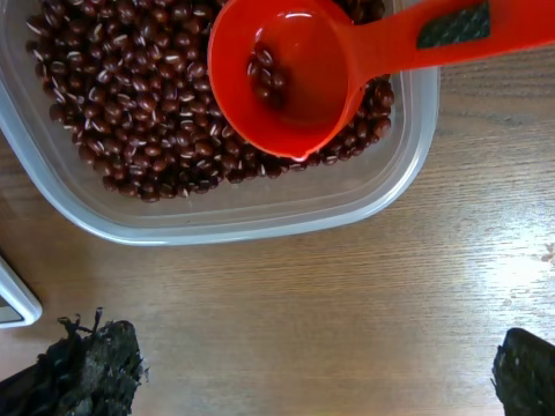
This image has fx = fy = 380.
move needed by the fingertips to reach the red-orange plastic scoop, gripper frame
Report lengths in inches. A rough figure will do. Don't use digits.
Zero inches right, three inches up, three inches forward

